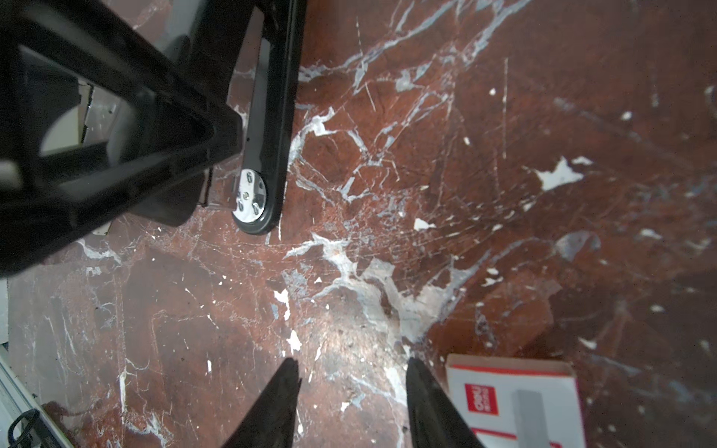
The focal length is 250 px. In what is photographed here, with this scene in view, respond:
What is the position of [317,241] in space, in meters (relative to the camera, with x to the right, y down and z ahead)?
(-0.017, 0.008, 0.136)

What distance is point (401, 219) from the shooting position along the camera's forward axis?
0.12 m

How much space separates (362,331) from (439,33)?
12.9 centimetres

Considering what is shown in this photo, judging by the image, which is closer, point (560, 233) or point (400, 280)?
point (560, 233)

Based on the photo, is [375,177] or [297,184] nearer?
[375,177]

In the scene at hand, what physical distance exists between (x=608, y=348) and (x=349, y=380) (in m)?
0.10

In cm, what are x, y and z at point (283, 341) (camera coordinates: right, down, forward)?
(-3.8, 6.3, 14.8)

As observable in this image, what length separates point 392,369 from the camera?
118mm

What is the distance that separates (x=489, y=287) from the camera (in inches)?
3.92

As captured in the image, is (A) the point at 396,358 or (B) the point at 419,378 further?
(A) the point at 396,358

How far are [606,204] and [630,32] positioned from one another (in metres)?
0.05

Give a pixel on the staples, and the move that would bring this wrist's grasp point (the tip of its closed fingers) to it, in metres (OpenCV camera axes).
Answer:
(512, 403), offset (0.058, 0.008, -0.006)

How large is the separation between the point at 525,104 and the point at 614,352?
0.09m

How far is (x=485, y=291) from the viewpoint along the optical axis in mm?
100

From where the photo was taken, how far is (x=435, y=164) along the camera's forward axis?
108 mm

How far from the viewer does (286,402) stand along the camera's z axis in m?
0.08

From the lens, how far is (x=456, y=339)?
106 millimetres

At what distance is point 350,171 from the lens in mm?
126
